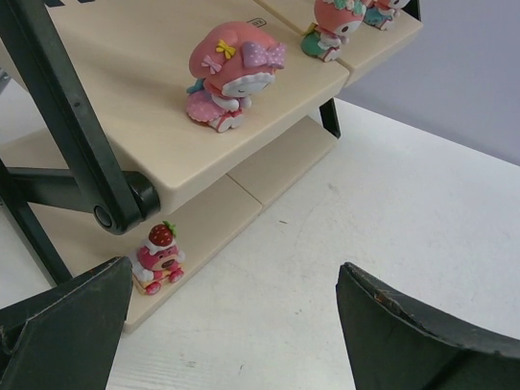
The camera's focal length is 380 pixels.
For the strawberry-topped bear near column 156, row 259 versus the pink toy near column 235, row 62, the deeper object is the strawberry-topped bear.
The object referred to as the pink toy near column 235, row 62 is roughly 2.3 inches long.
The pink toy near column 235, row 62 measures 1.5 inches across.
